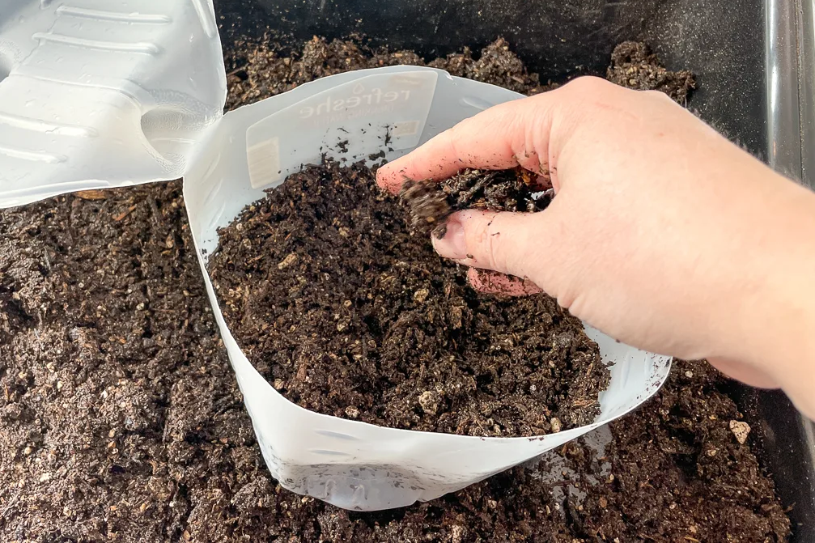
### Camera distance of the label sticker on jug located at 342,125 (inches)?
Around 14.2 in.

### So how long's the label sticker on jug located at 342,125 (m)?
I make the label sticker on jug located at 342,125 about 0.085 m.

